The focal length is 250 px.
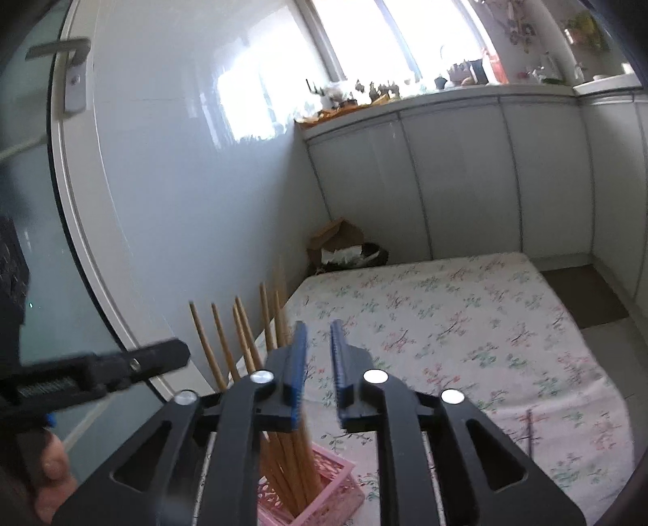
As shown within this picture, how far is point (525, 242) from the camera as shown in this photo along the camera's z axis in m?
0.73

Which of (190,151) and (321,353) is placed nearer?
(321,353)

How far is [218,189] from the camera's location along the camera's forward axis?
0.57m

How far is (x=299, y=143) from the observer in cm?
91.1

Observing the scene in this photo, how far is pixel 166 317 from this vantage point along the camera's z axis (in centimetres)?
42.0

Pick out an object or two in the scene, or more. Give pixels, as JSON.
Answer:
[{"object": "pink basket", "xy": [324, 492]}]

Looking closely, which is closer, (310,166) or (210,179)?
(210,179)

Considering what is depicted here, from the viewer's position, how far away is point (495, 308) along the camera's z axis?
34.1cm

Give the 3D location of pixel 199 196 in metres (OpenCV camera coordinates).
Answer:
(-0.280, -0.168, 0.515)

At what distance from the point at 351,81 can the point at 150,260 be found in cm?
150.7

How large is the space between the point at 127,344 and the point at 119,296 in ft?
0.21

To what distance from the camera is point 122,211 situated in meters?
0.34

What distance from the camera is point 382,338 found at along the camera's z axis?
391 mm

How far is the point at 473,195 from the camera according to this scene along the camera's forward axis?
763 millimetres

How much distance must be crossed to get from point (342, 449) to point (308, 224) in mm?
789

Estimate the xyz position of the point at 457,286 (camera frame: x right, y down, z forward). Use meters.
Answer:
(0.269, 0.035, 0.437)

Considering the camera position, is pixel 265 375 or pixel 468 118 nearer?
pixel 265 375

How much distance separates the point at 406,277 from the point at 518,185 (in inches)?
25.13
